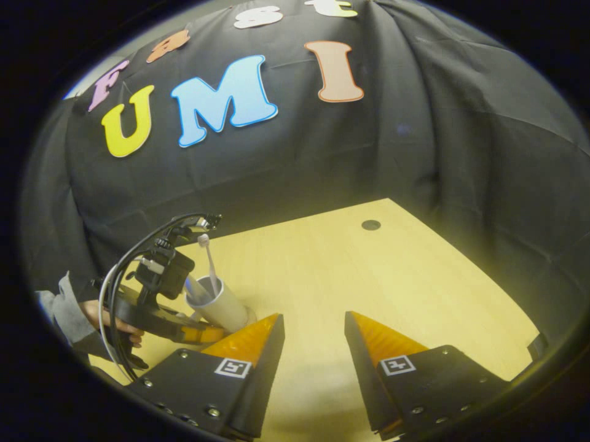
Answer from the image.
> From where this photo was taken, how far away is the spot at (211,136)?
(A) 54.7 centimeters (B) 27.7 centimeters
(A)
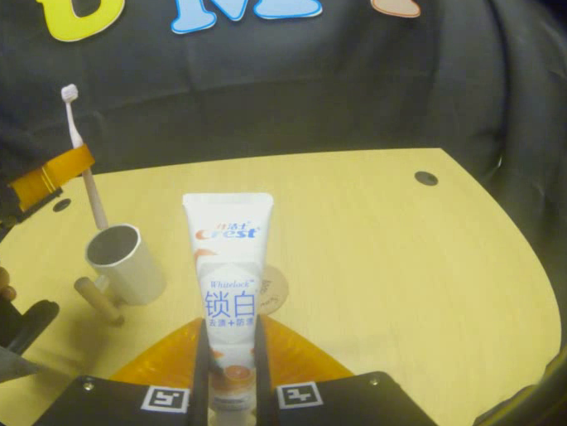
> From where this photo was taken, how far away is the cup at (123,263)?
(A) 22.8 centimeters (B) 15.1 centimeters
(A)
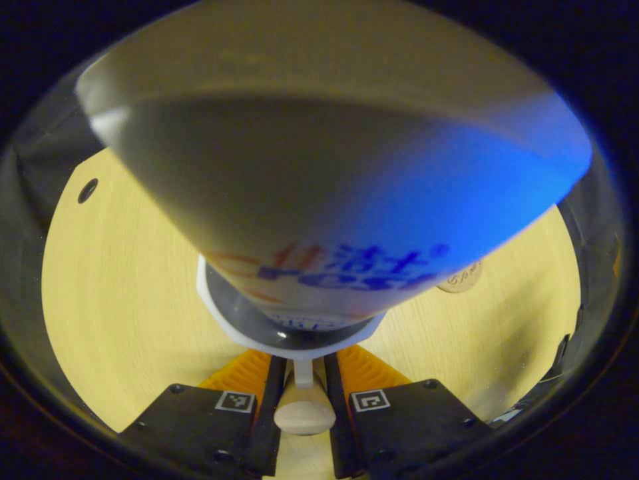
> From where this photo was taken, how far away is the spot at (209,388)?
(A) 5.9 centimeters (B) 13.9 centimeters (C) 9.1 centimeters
(A)
